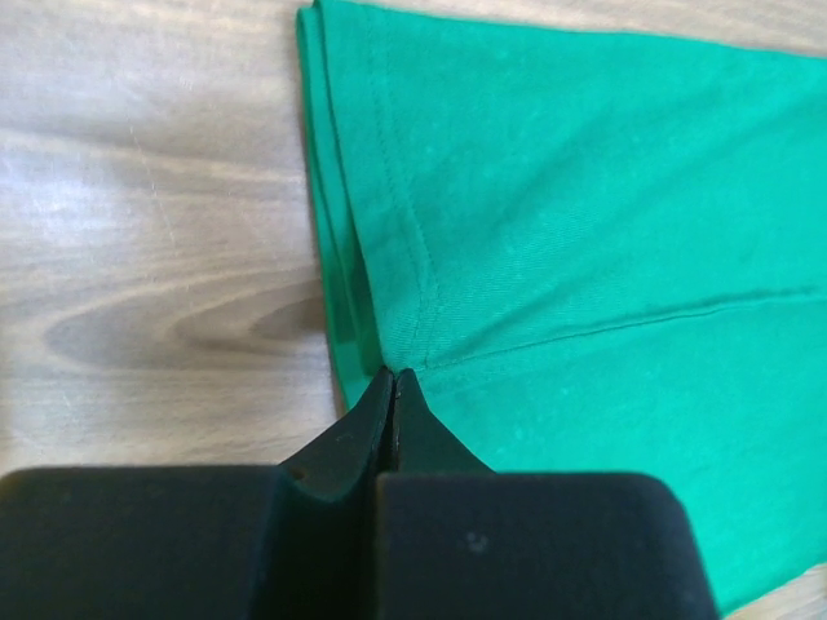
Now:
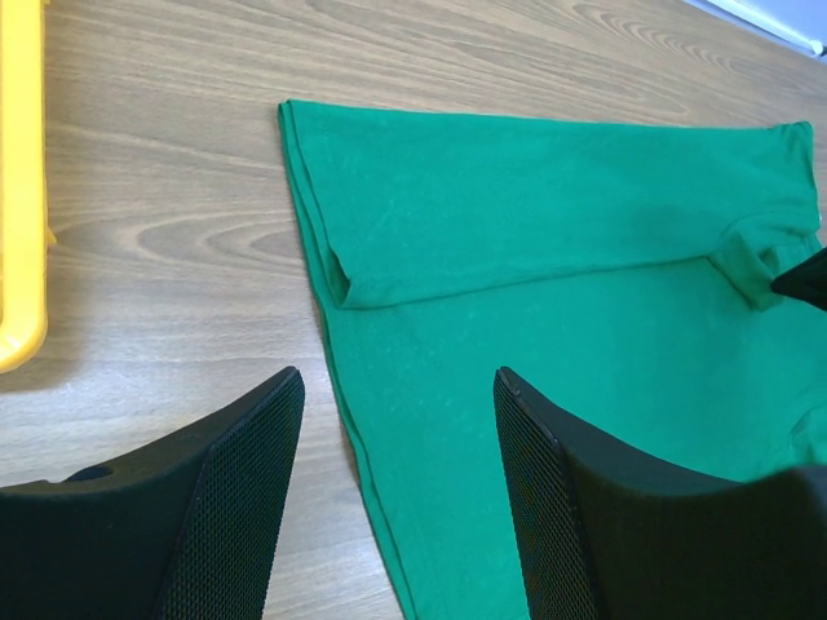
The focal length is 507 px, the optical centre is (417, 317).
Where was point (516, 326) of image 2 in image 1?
[630, 406]
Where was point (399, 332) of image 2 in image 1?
[471, 439]
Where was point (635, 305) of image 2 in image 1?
[790, 355]
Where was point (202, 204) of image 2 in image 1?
[162, 263]
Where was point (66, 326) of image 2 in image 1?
out of view
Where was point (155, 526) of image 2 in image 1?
on the gripper
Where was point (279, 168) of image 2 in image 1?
[304, 178]
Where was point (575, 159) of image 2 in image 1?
[793, 129]
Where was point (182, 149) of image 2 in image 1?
[118, 153]
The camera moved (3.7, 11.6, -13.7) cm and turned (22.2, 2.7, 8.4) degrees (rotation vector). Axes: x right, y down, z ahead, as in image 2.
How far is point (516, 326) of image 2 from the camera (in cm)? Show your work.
Match in image 1: (630, 406)
Lens distortion: small
Without the rotation = (630, 406) rotated by (-22.2, -2.7, -8.4) degrees = (658, 593)
Disparity in y = 593 - 326 = 267 px
Pixels from centre = 593 - 317 = 276 px
Depth = (focal length * move down - pixels from centre * move ahead) / disparity = (507 * 11.6 - 276 * (-13.7)) / 267 = (5881.2 - (-3781.2)) / 267 = 9662.4 / 267 = 36.2 cm
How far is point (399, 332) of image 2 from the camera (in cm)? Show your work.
Match in image 1: (471, 439)
Lens distortion: small
Without the rotation = (471, 439) rotated by (-22.2, -2.7, -8.4) degrees = (492, 669)
Disparity in y = 669 - 332 = 337 px
Pixels from centre = 669 - 317 = 352 px
Depth = (focal length * move down - pixels from centre * move ahead) / disparity = (507 * 11.6 - 352 * (-13.7)) / 337 = (5881.2 - (-4822.4)) / 337 = 10703.6 / 337 = 31.8 cm
